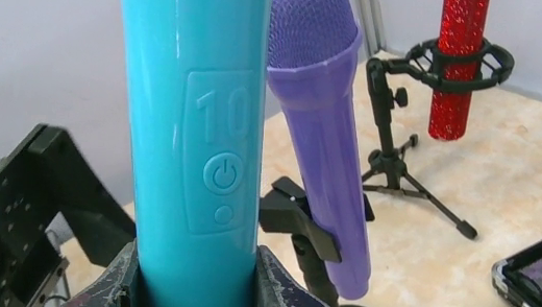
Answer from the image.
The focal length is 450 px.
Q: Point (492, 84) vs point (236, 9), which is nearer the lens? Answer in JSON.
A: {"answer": "point (236, 9)"}
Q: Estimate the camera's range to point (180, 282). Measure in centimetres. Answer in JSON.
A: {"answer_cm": 10.6}
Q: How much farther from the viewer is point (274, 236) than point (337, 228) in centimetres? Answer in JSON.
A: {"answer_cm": 33.1}
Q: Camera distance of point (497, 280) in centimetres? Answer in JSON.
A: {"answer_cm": 44.2}
